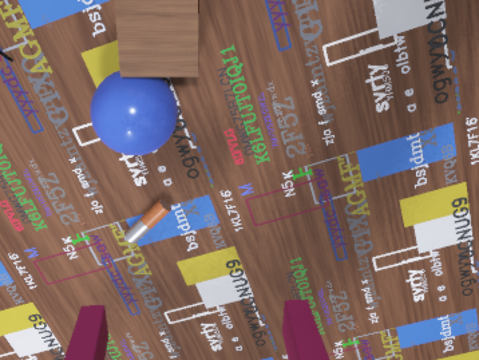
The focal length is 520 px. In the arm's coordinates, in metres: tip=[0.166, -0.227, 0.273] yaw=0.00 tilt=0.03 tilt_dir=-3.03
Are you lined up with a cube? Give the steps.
Cube: at (158, 30)
Where the gripper would land: (202, 39)
Gap right in the image ≈ -0.029 m
Gap up in the image ≈ 0.019 m
Image right, in the arm's axes = (cos(yaw), sin(yaw)) = (cos(0.00), sin(0.00)) = (1.000, 0.000)
Image up, in the arm's axes = (-sin(yaw), cos(yaw)) = (0.000, 1.000)
Move = gap right × image right + gap up × image up = -0.029 × (1.000, 0.000) + 0.019 × (0.000, 1.000) = (-0.029, 0.019) m
New position = tip + move = (0.166, -0.227) + (-0.029, 0.019) = (0.137, -0.208) m
Length of the move = √((-0.029)² + 0.019²) = 0.035 m
Lined up (within 0.02 m)? 0.035 ≥ 0.02, so no
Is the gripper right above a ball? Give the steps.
Ball: at (134, 114)
Where the gripper would land: (202, 39)
Gap right in the image ≈ -0.048 m
Gap up in the image ≈ -0.037 m
Image right, in the arm's axes = (cos(yaw), sin(yaw)) = (cos(0.00), sin(0.00)) = (1.000, 0.000)
Image up, in the arm's axes = (-sin(yaw), cos(yaw)) = (0.000, 1.000)
Move = gap right × image right + gap up × image up = -0.048 × (1.000, 0.000) + (-0.037) × (0.000, 1.000) = (-0.048, -0.037) m
New position = tip + move = (0.166, -0.227) + (-0.048, -0.037) = (0.118, -0.264) m
Length of the move = √((-0.048)² + (-0.037)²) = 0.061 m
Lined up (within 0.02 m)? 0.061 ≥ 0.02, so no
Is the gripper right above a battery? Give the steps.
Battery: at (147, 221)
Where the gripper would land: (202, 39)
Gap right in the image ≈ -0.050 m
Gap up in the image ≈ -0.160 m
Image right, in the arm's axes = (cos(yaw), sin(yaw)) = (cos(0.00), sin(0.00)) = (1.000, 0.000)
Image up, in the arm's axes = (-sin(yaw), cos(yaw)) = (0.000, 1.000)
Move = gap right × image right + gap up × image up = -0.050 × (1.000, 0.000) + (-0.160) × (0.000, 1.000) = (-0.050, -0.160) m
New position = tip + move = (0.166, -0.227) + (-0.050, -0.160) = (0.116, -0.387) m
Length of the move = √((-0.050)² + (-0.160)²) = 0.168 m
Lined up (within 0.02 m)? 0.168 ≥ 0.02, so no
